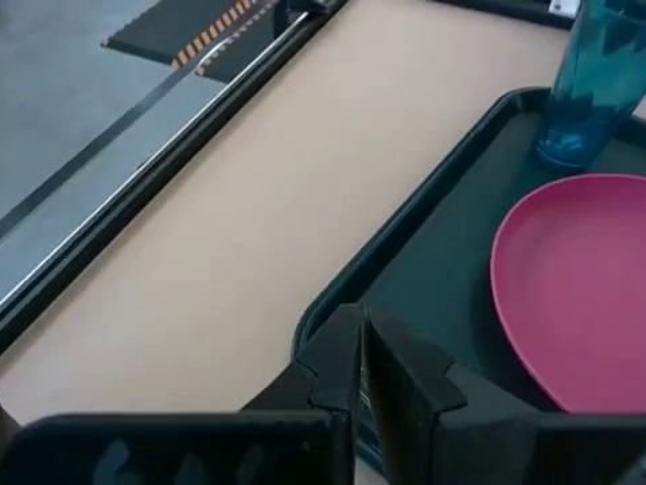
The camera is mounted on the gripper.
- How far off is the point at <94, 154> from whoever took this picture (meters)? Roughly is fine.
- Roughly 1.97 meters.
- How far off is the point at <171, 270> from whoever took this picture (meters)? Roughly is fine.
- Roughly 0.39 meters.
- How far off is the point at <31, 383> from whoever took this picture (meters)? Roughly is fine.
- Roughly 0.33 meters.
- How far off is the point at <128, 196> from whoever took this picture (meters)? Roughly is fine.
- Roughly 0.42 meters.
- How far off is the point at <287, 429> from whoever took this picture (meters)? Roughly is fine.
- Roughly 0.03 meters.
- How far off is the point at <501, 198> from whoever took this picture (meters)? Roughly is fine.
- Roughly 0.42 meters.
